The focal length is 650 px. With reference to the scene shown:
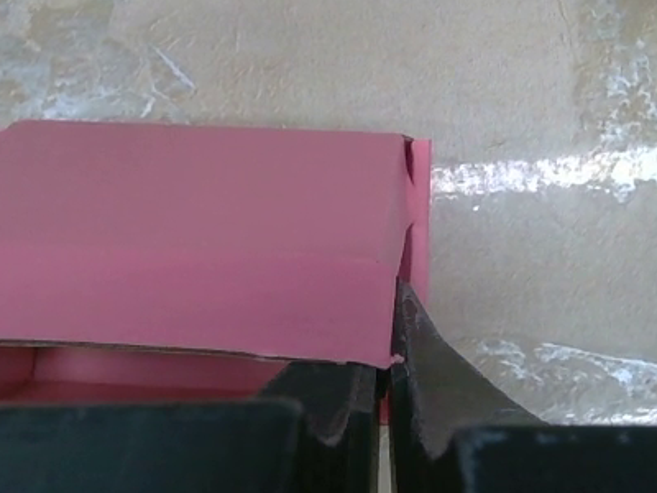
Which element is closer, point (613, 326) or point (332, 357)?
point (332, 357)

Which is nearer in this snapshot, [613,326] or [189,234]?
[189,234]

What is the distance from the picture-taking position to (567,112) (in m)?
0.20

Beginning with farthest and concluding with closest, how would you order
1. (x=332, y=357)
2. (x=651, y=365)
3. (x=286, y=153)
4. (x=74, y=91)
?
(x=74, y=91)
(x=651, y=365)
(x=286, y=153)
(x=332, y=357)

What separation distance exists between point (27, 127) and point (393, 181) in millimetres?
112

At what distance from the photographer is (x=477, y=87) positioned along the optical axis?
0.21 meters

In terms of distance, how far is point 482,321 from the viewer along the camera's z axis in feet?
0.67

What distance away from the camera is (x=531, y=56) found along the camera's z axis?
0.677ft

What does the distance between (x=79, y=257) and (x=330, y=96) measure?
124 millimetres

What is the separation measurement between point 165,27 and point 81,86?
0.04 m

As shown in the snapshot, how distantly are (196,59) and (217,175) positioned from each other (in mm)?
85

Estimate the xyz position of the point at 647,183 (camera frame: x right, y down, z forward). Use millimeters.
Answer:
(104, -20, 200)

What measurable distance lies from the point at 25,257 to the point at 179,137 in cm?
7.9

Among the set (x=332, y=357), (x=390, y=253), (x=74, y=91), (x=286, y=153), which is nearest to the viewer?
(x=332, y=357)

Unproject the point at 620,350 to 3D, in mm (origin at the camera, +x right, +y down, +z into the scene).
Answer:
(93, 33, 200)

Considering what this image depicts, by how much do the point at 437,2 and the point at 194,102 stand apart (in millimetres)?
88

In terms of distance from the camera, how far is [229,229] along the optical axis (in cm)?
12.1

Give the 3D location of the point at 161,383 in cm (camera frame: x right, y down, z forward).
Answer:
(-4.7, 3.8, 18.8)

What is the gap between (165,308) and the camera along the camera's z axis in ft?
0.34

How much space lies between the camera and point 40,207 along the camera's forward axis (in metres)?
0.13

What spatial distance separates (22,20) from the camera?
0.23 meters

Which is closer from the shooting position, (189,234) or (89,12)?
(189,234)

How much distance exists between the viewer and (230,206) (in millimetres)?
133
